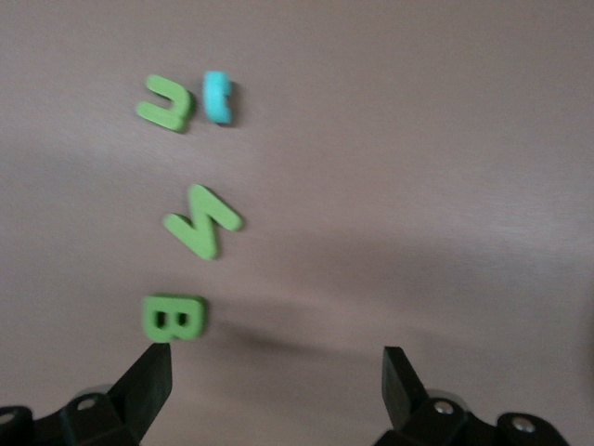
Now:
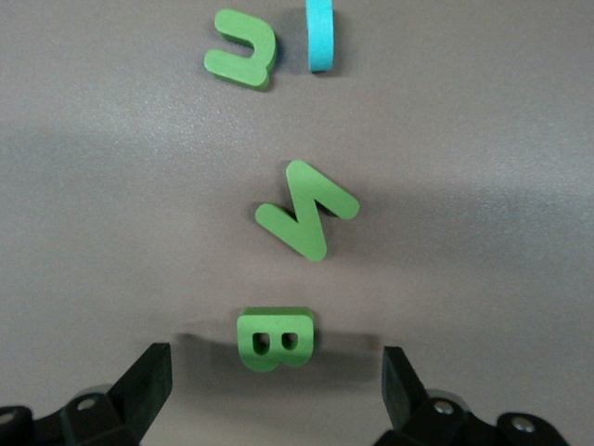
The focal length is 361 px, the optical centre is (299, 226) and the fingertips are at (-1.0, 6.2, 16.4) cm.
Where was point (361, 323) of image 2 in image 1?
[242, 311]
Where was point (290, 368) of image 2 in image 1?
[183, 340]
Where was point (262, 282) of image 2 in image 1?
[165, 272]
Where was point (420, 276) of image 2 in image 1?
[288, 279]
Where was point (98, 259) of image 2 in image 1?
[43, 245]
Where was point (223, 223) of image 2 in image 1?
[140, 225]
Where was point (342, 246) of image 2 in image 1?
[229, 251]
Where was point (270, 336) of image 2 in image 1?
[167, 314]
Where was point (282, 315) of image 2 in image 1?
[178, 299]
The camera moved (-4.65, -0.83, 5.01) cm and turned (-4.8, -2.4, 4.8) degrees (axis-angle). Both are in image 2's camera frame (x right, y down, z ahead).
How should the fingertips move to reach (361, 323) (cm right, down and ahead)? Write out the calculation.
Same point in image 1: (242, 311)
Lens distortion: small
With the camera's turn undone = (242, 311) rotated by (4.8, 2.4, -4.8) degrees = (264, 283)
Shift in x = 264 − 361 = -97 px
Pixels from centre = 264 − 299 = -35 px
Depth = (focal length × move right − pixels from centre × move ahead) / shift = (361 × (-4.65) − (-35) × 5.01) / (-97) = (-1678.65 − (-175.35)) / (-97) = -1503.3 / (-97) = 15.5 cm
Right of the camera = (x − centre x) × depth / focal length = (361 − 299) × 15.5 / 361 = 2.7 cm
Down from the camera = (y − centre y) × depth / focal length = (323 − 226) × 15.5 / 361 = 4.2 cm
Offset = (right, down, depth) − fingertips = (2.7, 4.2, 15.5) − (-1.0, 6.2, 16.4) = (3.7, -2.0, -0.9) cm
If I closed now, would that point be between the fingertips? no
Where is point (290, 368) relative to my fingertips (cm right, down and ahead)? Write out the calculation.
Same point in image 1: (183, 340)
Lens distortion: small
With the camera's turn undone = (183, 340) rotated by (4.8, 2.4, -4.8) degrees = (210, 315)
Shift in x = 210 − 290 = -80 px
Pixels from centre = 210 − 299 = -89 px
Depth = (focal length × move right − pixels from centre × move ahead) / shift = (361 × (-4.65) − (-89) × 5.01) / (-80) = (-1678.65 − (-445.89)) / (-80) = -1232.76 / (-80) = 15.4 cm
Right of the camera = (x − centre x) × depth / focal length = (290 − 299) × 15.4 / 361 = -0.4 cm
Down from the camera = (y − centre y) × depth / focal length = (368 − 226) × 15.4 / 361 = 6.1 cm
Offset = (right, down, depth) − fingertips = (-0.4, 6.1, 15.4) − (-1.0, 6.2, 16.4) = (0.6, -0.1, -1.0) cm
If I closed now, would that point be between the fingertips? yes
